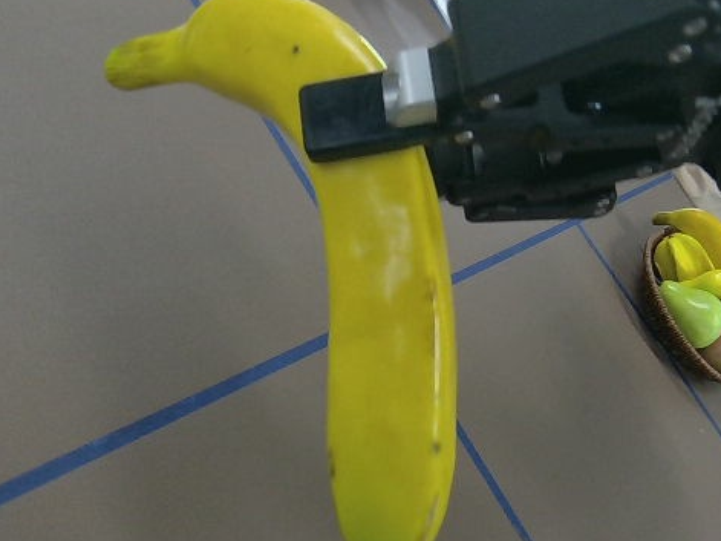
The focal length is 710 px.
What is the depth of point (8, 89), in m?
0.479
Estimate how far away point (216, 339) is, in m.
0.490
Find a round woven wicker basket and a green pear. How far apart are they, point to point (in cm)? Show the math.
Round woven wicker basket: pixel (659, 316), depth: about 88.1 cm
Green pear: pixel (697, 308), depth: about 86.8 cm
Offset in the image plane: about 4.3 cm
Depth offset = 88.1 - 86.8 = 1.3 cm
Straight-line distance = sqrt(offset in the image plane^2 + depth offset^2) = sqrt(4.3^2 + 1.3^2) = 4.5 cm
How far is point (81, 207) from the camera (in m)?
0.472
